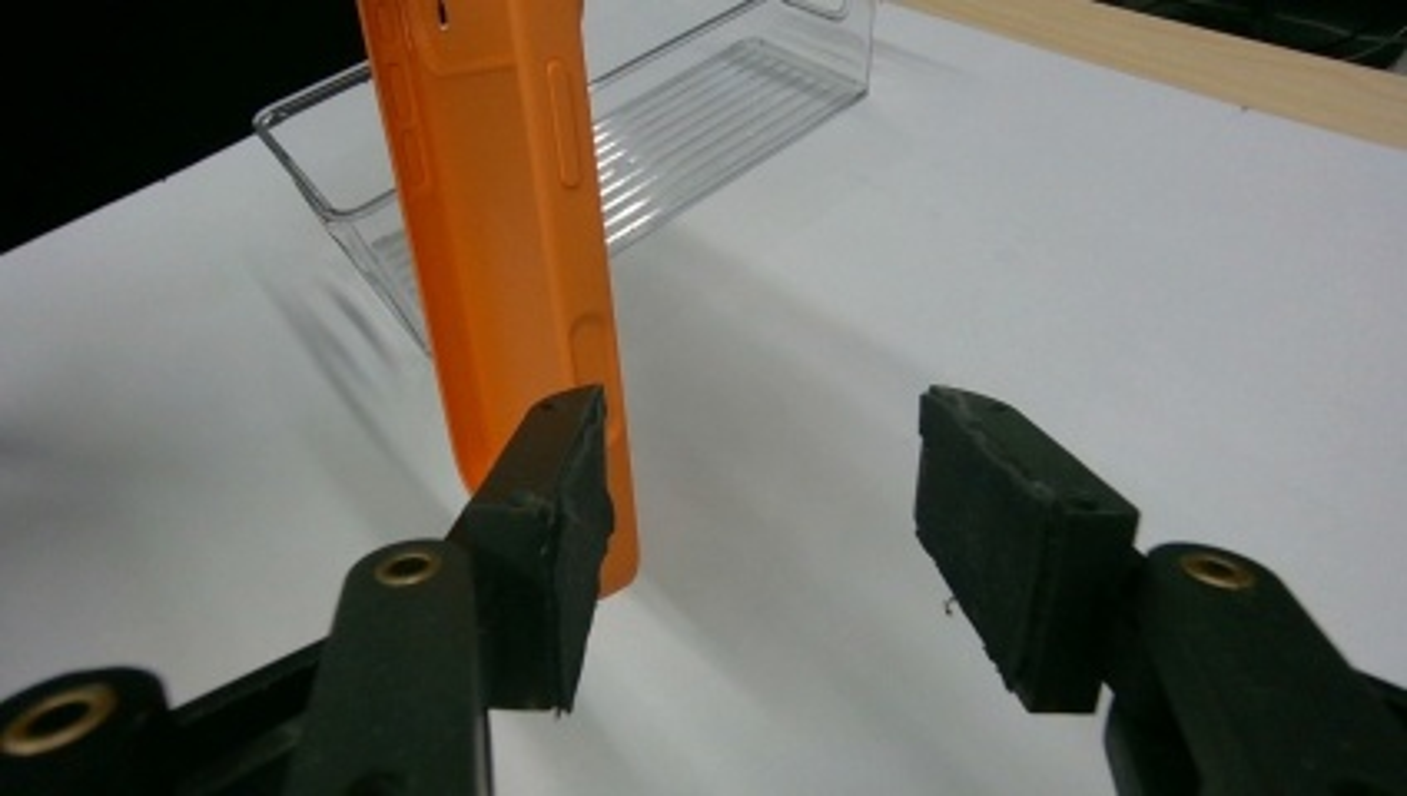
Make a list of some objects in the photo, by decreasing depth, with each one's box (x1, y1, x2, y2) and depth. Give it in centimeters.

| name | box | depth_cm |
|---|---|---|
| clear plastic tray | [256, 0, 876, 348] | 38.1 |
| orange phone case | [358, 0, 637, 594] | 15.0 |

